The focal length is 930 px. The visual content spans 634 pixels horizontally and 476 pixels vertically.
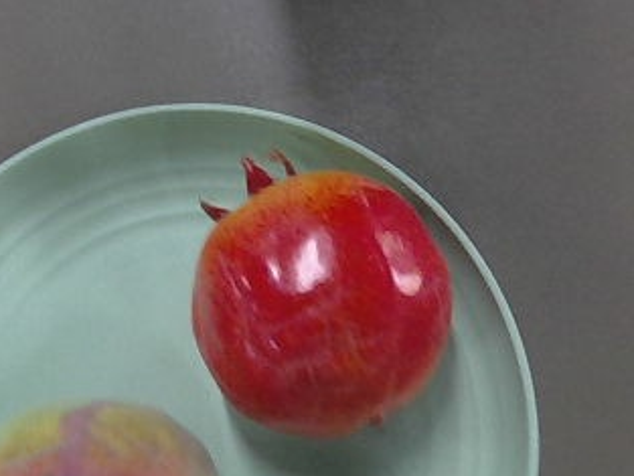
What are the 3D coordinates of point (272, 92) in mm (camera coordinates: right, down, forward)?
(-16, -52, 340)

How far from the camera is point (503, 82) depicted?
33.3cm

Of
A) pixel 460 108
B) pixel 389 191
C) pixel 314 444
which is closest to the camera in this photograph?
pixel 389 191

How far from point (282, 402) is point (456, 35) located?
6.12 inches

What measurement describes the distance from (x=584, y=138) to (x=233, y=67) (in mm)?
126

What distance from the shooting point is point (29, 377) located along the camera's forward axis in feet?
1.051

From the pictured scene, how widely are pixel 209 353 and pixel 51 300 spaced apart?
8.7 centimetres

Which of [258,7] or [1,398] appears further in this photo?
[258,7]

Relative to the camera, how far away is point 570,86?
13.03 inches

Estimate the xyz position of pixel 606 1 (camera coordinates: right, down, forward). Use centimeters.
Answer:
(10.1, -8.2, 33.6)

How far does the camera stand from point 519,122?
330 millimetres

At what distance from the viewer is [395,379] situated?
0.852ft

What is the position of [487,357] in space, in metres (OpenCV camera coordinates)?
(0.054, 0.038, 0.295)

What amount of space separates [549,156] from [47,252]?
0.178m

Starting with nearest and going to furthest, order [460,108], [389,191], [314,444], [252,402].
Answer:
1. [252,402]
2. [389,191]
3. [314,444]
4. [460,108]

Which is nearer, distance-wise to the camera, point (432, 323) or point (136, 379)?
point (432, 323)

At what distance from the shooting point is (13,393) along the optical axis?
31.9 centimetres

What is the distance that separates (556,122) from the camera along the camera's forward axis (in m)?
0.329

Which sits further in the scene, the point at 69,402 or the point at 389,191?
the point at 69,402

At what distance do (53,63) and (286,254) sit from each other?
5.83 inches

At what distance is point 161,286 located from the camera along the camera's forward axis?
32.3 centimetres

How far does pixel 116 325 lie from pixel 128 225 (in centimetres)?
3.5

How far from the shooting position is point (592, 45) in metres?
0.333
